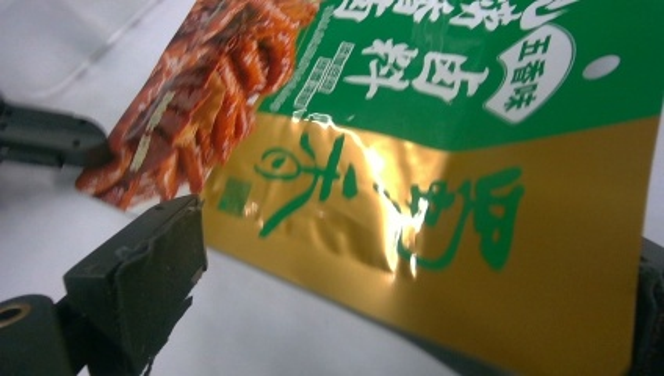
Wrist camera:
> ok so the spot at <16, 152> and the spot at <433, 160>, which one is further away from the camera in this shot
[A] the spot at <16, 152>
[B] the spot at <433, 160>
A
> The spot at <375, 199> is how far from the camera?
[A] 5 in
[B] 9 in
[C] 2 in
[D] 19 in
A
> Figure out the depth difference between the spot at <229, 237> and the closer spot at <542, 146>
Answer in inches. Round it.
1 in
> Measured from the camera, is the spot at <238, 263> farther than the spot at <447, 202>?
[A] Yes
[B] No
A
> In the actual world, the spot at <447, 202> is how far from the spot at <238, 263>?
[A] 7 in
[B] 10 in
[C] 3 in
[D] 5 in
C
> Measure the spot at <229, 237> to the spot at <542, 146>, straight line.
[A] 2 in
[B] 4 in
B
